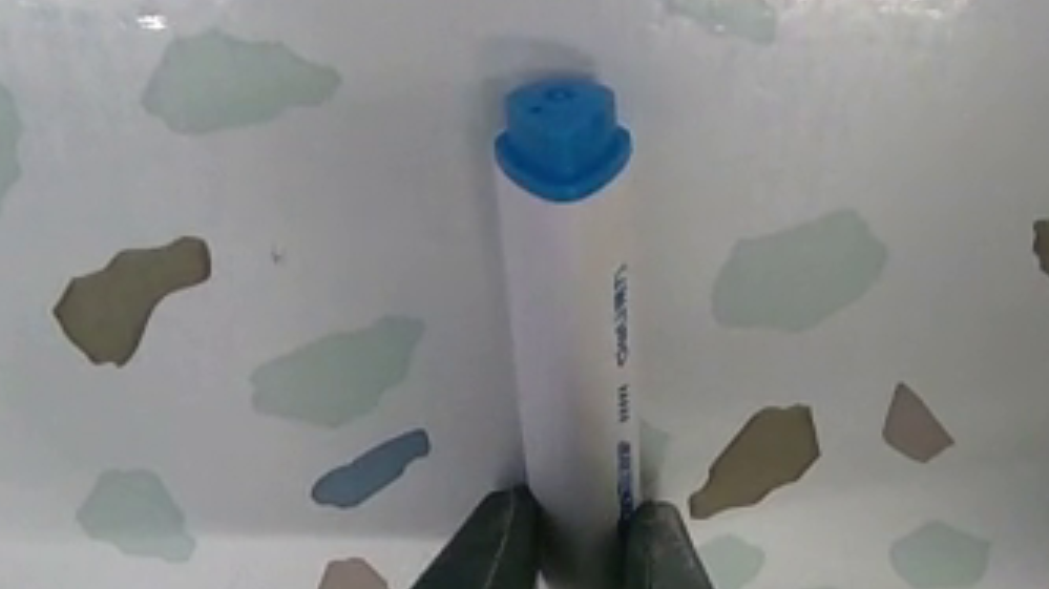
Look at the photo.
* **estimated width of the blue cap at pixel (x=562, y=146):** 1.2 centimetres
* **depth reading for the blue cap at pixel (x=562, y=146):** 11.1 centimetres
